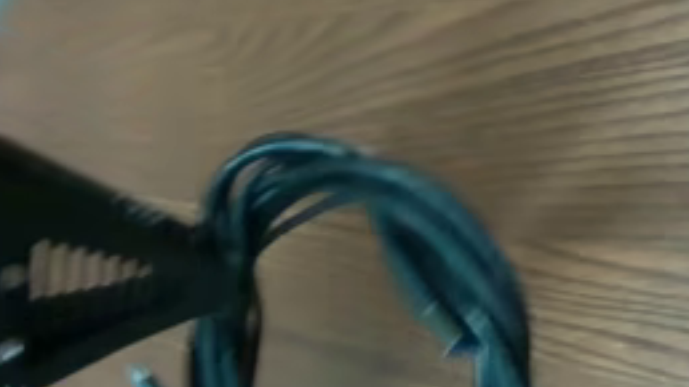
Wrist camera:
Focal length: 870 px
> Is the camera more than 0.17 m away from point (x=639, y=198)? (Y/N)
Y.
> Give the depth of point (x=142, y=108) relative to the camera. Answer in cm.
Roughly 68.7 cm.
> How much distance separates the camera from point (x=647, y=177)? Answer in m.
Roughly 0.368 m.
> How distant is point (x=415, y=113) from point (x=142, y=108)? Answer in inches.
Roughly 11.2 in.
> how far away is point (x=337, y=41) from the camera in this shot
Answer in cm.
Roughly 52.9 cm.
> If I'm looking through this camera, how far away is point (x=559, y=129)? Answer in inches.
Roughly 15.9 in.
